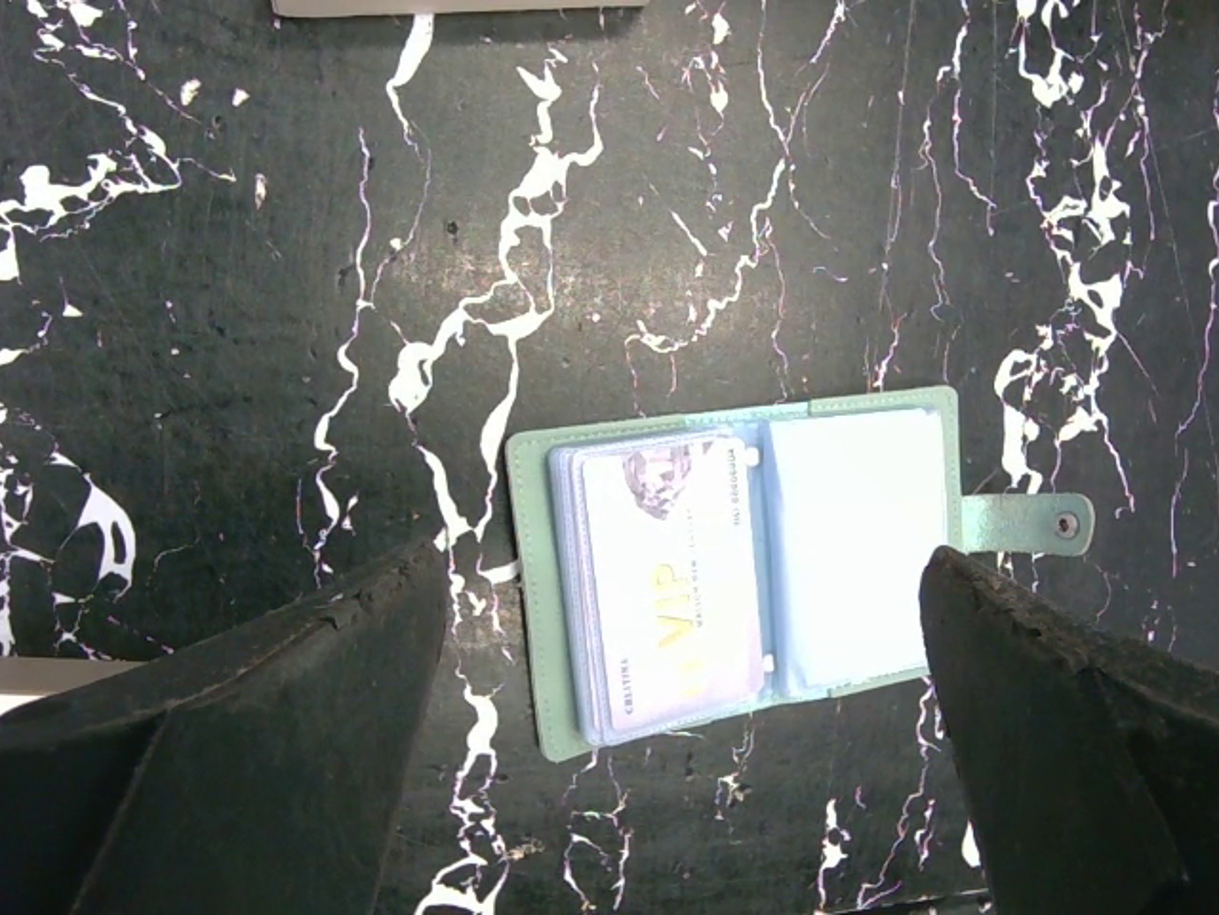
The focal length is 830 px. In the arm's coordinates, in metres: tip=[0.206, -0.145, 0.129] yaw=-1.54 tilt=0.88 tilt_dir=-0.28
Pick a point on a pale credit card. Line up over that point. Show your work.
Pale credit card: at (665, 490)
Where the gripper would land: (563, 508)
Offset right in the image ≈ 0.031 m
Offset up in the image ≈ 0.004 m
Image right, in the arm's axes = (cos(yaw), sin(yaw)) = (cos(-1.54), sin(-1.54)) = (0.031, -1.000)
Image up, in the arm's axes = (-sin(yaw), cos(yaw)) = (1.000, 0.031)
Move = offset right × image right + offset up × image up = 0.031 × (0.031, -1.000) + 0.004 × (1.000, 0.031) = (0.005, -0.031) m
Target = tip + move = (0.206, -0.145) + (0.005, -0.031) = (0.211, -0.176) m
Distance to move = √(0.005² + (-0.031)²) = 0.031 m
Already lined up (within 0.02 m)? 0.031 ≥ 0.02, so no
